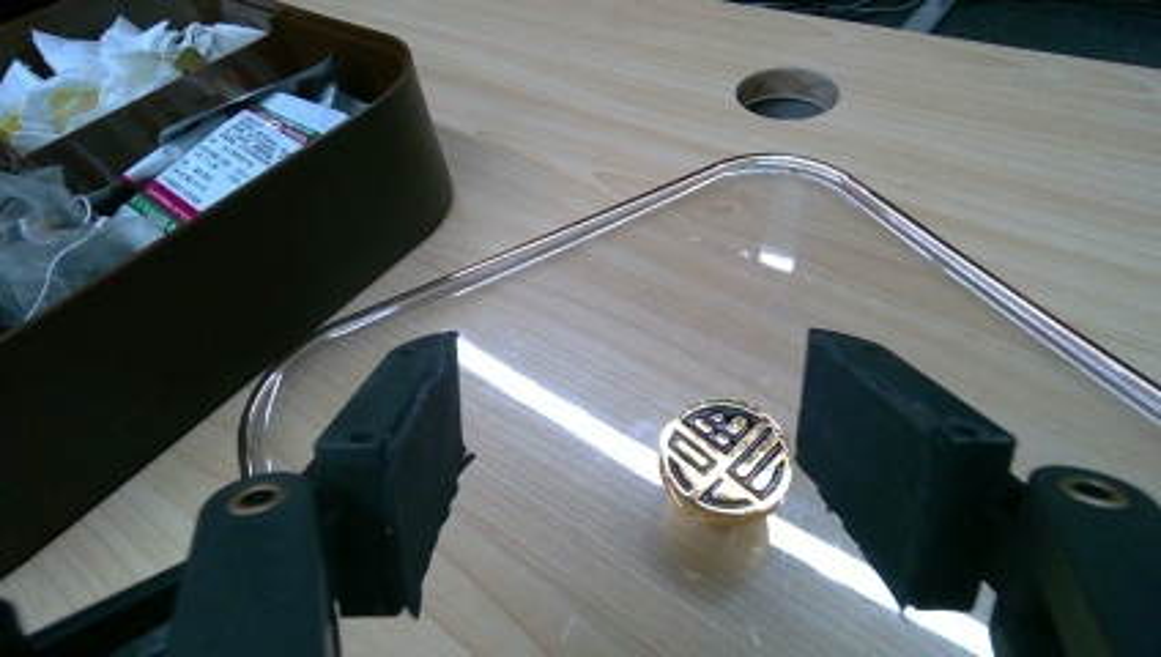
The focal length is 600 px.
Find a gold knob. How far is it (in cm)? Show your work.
Position in the image: (726, 458)
Endpoints: (725, 401), (725, 521)
Apparent span = 521 − 401 = 120 px
Real span ≈ 3.1 cm
Distance from the camera = focal length × real span ÷ apparent span = 600 × 3.1 ÷ 120 = 15.5 cm
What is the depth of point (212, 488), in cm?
19.2
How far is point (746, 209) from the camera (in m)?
0.250
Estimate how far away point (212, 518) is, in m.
0.062
